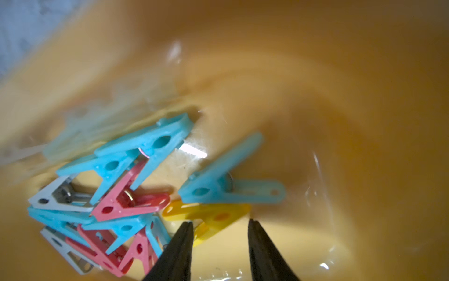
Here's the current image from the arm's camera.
**Along the line the hand is pointing, how far ahead of the fingertips does the red clothespin near [120, 204] lie? Give it in cm. Reply in plain English.**
1.1cm.

**what's the in-plane offset to the yellow clothespin near [217, 215] from the tool tip's line
Give it in cm. Reply in plain English.**
Roughly 0.3cm left and 1.3cm up.

**Which side of the fingers is the red clothespin near [120, 204] on, and how far over? Give it in cm. Reply in plain English.**
Should be 6.6cm left.

